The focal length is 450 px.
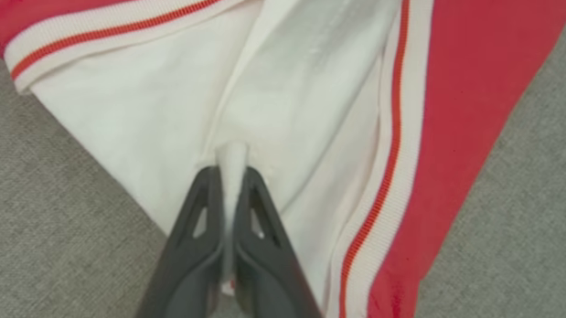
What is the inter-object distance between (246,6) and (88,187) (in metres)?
0.09

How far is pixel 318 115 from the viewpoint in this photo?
0.442ft

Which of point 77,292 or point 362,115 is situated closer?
point 77,292

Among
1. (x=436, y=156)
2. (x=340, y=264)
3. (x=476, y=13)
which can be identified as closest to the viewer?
(x=340, y=264)

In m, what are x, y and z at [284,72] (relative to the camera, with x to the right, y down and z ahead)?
(0.000, -0.025, 0.132)

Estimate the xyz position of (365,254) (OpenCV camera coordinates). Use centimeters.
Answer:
(2.7, 3.2, 15.7)

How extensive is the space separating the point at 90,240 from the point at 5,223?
0.03m

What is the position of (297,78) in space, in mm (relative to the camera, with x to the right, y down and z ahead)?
(4, -24, 133)

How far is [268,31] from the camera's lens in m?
0.13

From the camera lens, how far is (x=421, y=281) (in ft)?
0.57

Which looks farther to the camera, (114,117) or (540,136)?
(540,136)

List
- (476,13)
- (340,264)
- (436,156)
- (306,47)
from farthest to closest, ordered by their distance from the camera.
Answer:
(476,13), (436,156), (340,264), (306,47)

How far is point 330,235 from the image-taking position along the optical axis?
154 mm

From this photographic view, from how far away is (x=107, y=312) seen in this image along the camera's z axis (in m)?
0.14

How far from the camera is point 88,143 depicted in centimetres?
13.1

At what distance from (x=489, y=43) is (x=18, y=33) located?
0.18 meters

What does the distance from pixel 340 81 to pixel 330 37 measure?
1.4 centimetres

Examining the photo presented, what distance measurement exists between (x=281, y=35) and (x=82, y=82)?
0.06 m

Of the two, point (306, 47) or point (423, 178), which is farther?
point (423, 178)

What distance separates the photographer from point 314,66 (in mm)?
135

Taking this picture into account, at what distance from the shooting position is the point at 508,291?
0.605ft

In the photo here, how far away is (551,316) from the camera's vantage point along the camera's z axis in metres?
0.19

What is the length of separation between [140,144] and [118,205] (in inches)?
1.23
